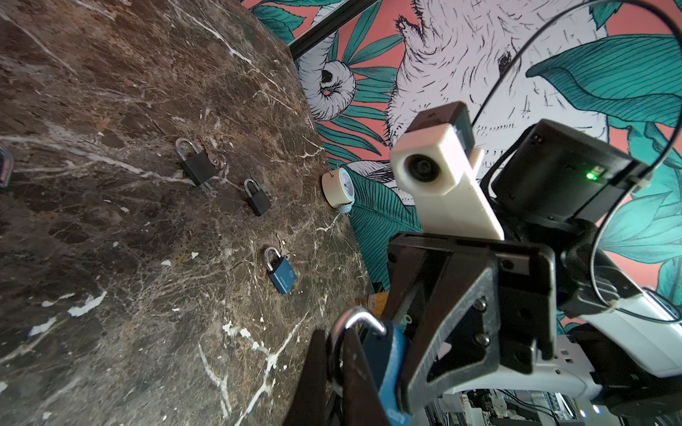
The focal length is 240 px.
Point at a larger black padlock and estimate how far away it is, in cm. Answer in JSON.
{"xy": [197, 166], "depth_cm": 27.1}
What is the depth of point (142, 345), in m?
0.186
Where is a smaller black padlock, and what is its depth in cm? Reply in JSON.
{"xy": [258, 197], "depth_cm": 34.7}
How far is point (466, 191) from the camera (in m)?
0.138
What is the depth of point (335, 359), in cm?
8.5
